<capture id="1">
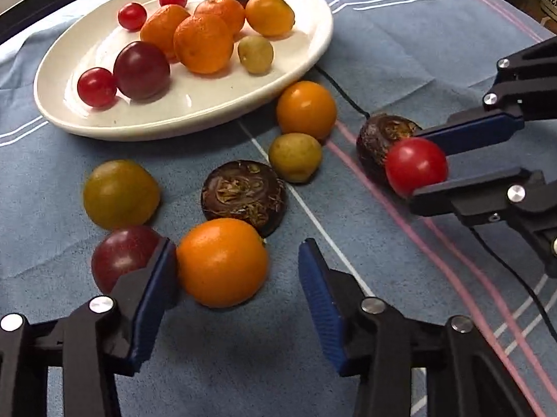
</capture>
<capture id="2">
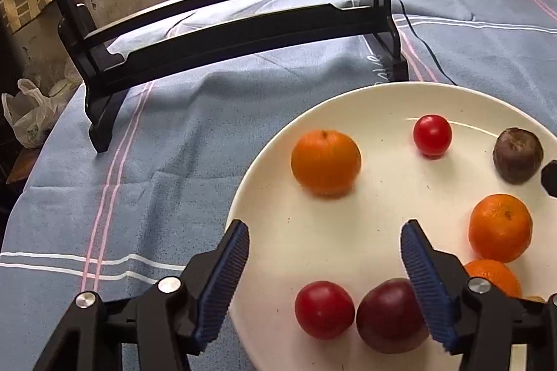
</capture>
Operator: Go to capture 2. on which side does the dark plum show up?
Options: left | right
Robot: right
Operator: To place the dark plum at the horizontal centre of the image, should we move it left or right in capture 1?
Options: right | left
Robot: right
